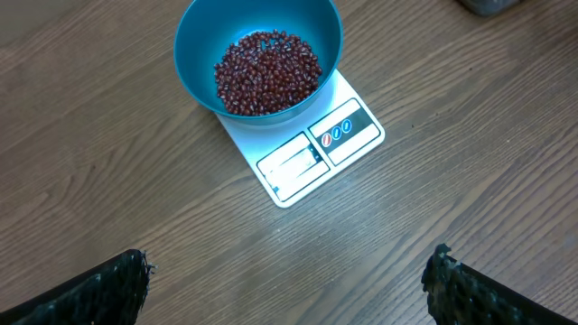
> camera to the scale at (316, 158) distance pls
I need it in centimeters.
approx. 34.1 centimeters
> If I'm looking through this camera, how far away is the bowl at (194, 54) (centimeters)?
approx. 32.0 centimeters
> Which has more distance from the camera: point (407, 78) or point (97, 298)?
point (407, 78)
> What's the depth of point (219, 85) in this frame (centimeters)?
approx. 34.4 centimeters
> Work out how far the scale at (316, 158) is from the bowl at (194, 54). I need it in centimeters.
approx. 17.8 centimeters
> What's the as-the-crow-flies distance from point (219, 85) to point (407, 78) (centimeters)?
approx. 23.4 centimeters
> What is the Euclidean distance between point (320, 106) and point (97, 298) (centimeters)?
approx. 30.7 centimeters
